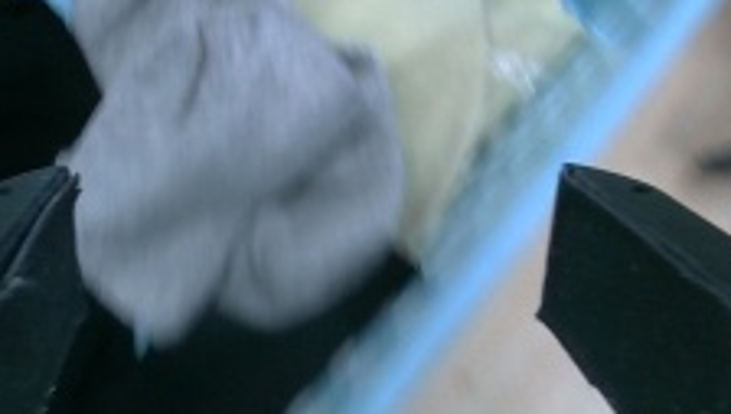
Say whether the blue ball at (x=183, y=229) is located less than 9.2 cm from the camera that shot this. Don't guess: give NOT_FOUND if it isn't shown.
NOT_FOUND

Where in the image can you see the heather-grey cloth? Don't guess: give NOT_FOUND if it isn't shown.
(x=230, y=158)

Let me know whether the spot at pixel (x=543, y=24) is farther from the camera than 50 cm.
no

